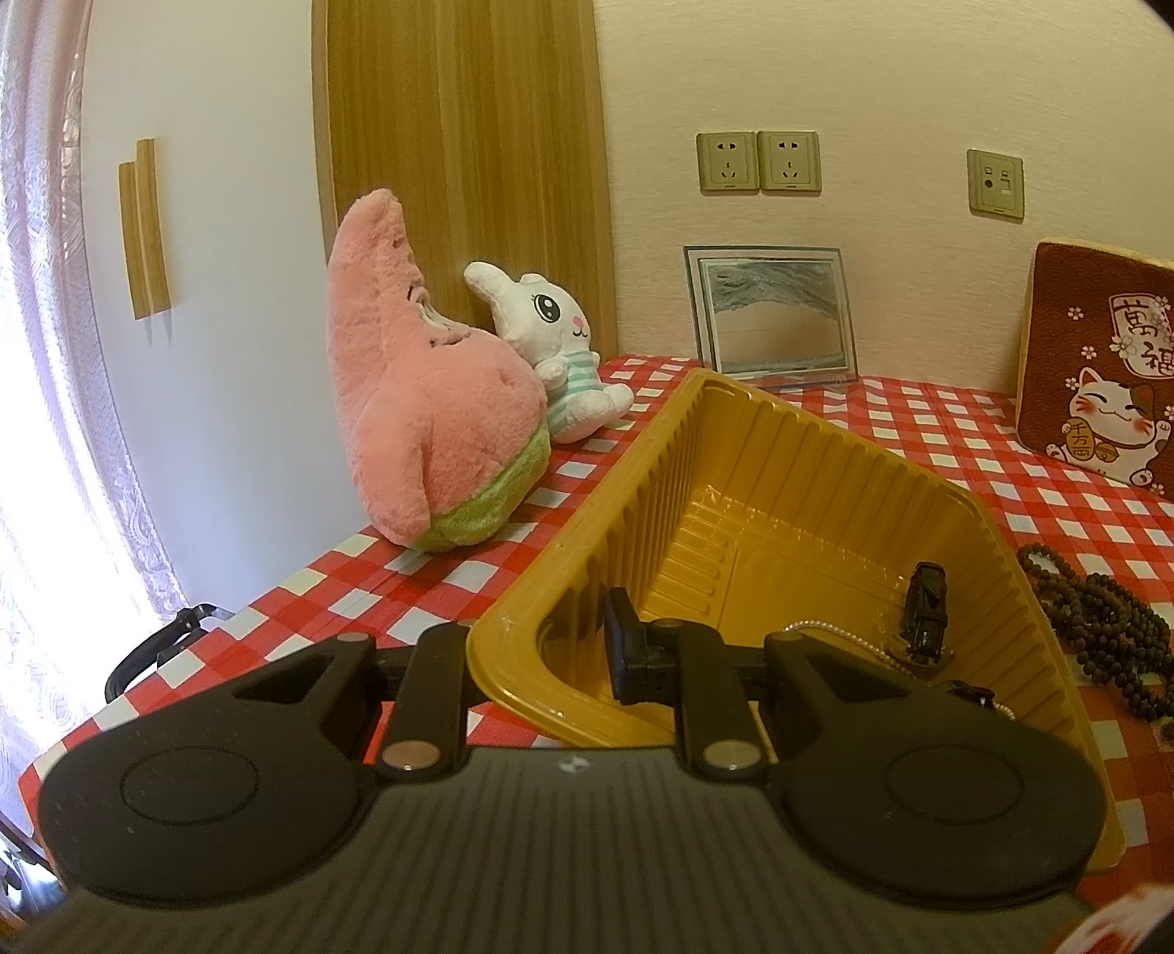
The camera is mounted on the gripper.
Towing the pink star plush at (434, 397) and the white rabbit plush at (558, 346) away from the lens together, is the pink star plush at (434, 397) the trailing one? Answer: yes
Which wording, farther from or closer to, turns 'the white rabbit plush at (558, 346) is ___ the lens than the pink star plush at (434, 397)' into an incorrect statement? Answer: closer to
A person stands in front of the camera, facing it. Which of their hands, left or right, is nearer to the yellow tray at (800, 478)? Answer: left
